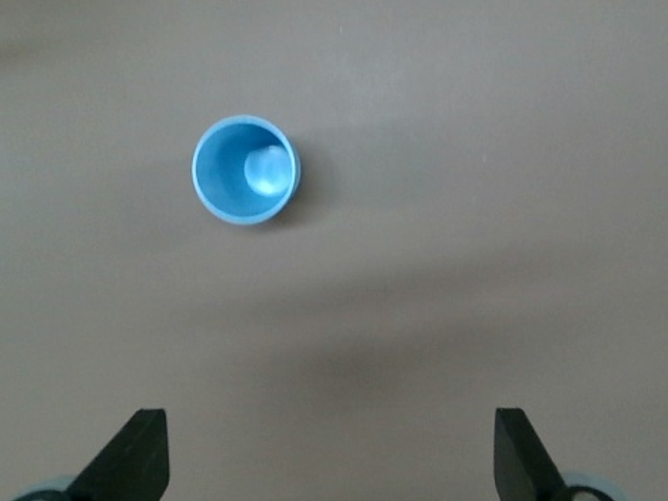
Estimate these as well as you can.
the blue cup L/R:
left
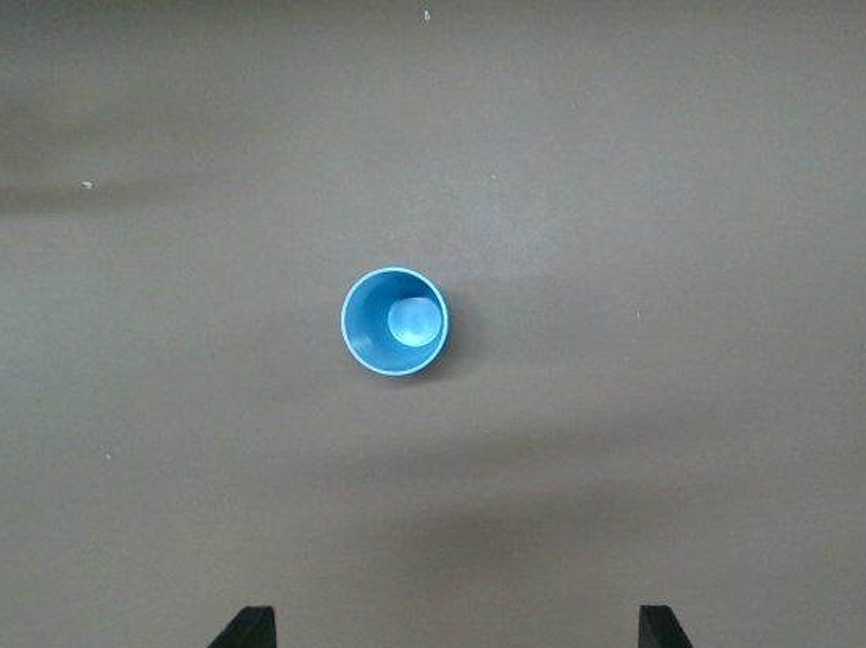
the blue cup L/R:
left
